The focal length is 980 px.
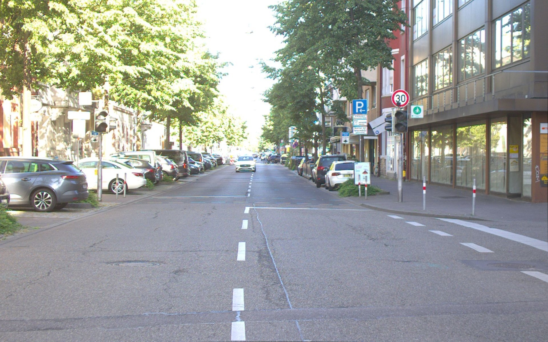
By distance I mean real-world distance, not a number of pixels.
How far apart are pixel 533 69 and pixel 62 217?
14477 mm

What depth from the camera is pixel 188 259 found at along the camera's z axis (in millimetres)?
13845

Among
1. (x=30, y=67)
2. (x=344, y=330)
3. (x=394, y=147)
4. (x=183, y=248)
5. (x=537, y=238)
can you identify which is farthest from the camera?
(x=394, y=147)

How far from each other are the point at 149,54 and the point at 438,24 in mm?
14191

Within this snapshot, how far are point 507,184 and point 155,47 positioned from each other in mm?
16255

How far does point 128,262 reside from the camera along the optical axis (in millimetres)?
13737

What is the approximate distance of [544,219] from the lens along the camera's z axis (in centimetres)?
2427

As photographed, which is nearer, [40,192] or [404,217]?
[404,217]

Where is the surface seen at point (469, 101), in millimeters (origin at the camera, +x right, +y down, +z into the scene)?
(7093, -2362, 35099)

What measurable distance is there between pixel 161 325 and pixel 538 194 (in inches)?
918

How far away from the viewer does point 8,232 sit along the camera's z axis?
58.9 feet

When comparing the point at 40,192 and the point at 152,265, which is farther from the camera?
the point at 40,192

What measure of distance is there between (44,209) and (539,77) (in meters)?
15.1

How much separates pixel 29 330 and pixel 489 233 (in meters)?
12.3

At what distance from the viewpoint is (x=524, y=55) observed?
32.3 m

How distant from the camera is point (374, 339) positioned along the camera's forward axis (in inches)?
322

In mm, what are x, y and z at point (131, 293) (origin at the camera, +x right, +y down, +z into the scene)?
(-1518, 1352, 10539)

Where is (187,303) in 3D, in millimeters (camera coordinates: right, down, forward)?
(-869, 1378, 9987)

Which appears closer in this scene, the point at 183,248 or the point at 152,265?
the point at 152,265

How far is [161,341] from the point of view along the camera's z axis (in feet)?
26.0

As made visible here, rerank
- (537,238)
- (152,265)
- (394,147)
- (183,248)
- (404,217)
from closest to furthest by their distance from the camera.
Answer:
(152,265)
(183,248)
(537,238)
(404,217)
(394,147)

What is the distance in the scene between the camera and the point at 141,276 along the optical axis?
11.9 metres

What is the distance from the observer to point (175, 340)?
26.3 feet
